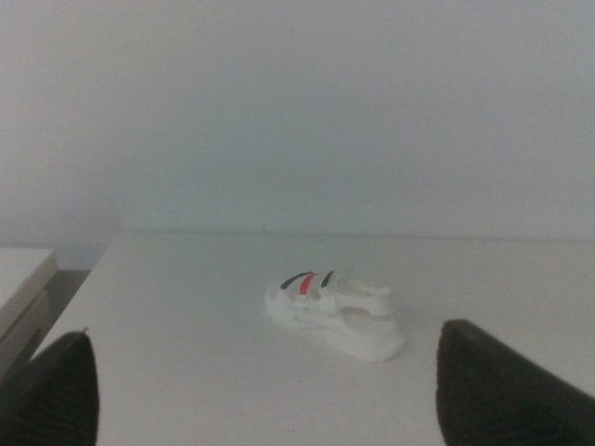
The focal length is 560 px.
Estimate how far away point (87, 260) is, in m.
0.722
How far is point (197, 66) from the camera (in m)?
0.610
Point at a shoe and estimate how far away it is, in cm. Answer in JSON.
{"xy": [336, 315], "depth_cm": 47.4}
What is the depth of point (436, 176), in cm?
63.5
